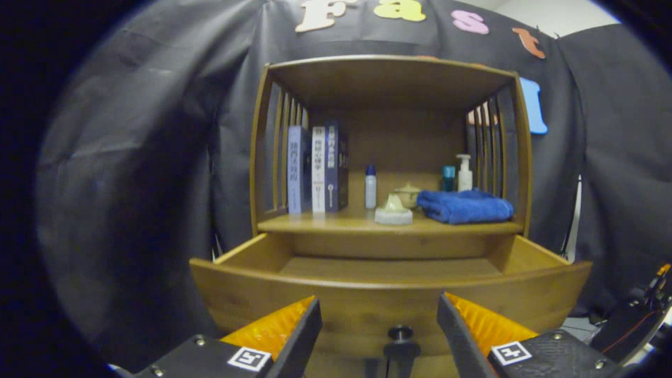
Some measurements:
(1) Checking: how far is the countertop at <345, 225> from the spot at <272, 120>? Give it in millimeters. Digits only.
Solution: 501
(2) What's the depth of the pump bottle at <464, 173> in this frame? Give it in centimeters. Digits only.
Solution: 59.5
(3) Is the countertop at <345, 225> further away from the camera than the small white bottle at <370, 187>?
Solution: no
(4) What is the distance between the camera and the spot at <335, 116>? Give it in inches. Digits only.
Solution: 29.9
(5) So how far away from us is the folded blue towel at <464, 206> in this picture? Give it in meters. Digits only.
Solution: 0.388
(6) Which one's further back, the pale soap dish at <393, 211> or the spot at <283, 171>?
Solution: spot at <283, 171>
